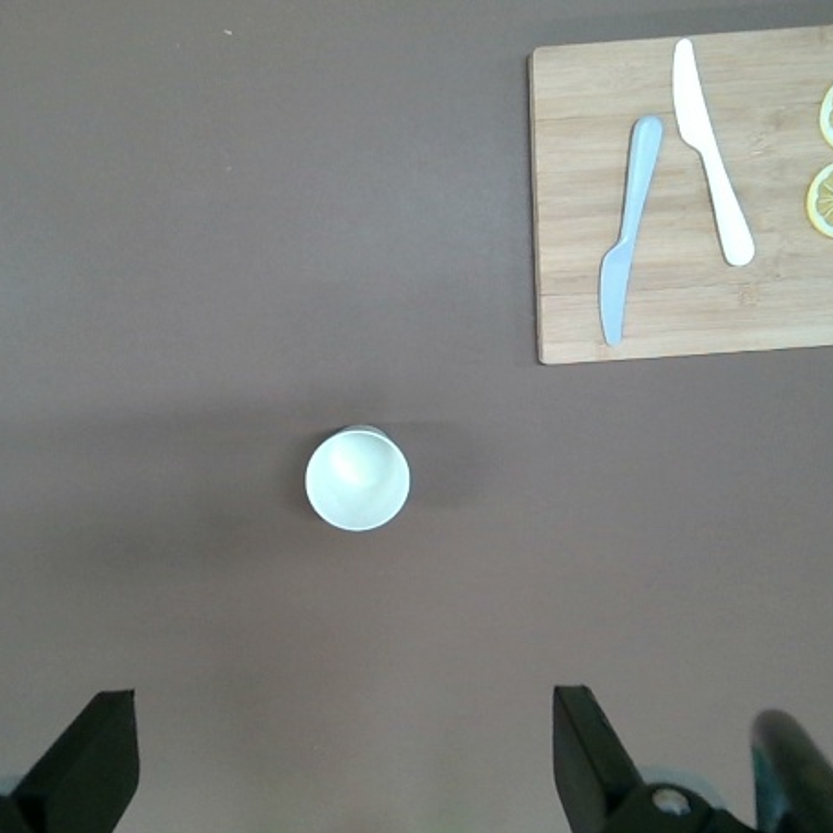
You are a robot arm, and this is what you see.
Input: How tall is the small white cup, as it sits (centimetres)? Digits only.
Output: 7.1
